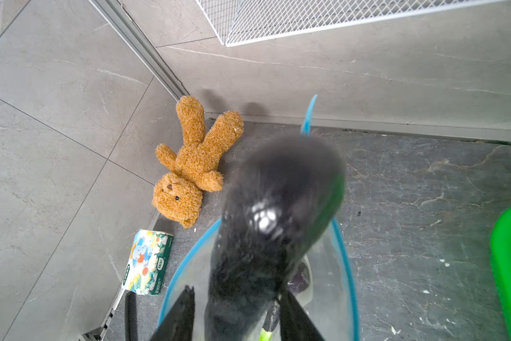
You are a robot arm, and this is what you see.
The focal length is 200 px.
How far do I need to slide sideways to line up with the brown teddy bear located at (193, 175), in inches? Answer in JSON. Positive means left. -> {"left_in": 4.7}
